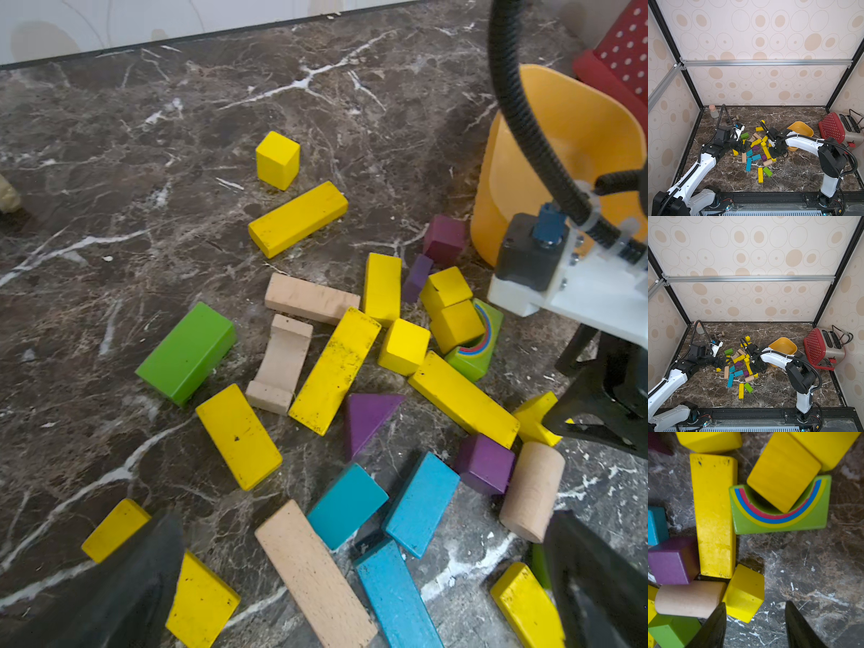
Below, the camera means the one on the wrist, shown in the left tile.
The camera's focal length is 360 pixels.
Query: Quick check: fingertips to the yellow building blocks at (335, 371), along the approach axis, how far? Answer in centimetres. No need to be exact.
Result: 16 centimetres
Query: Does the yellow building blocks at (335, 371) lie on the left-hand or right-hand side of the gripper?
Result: left
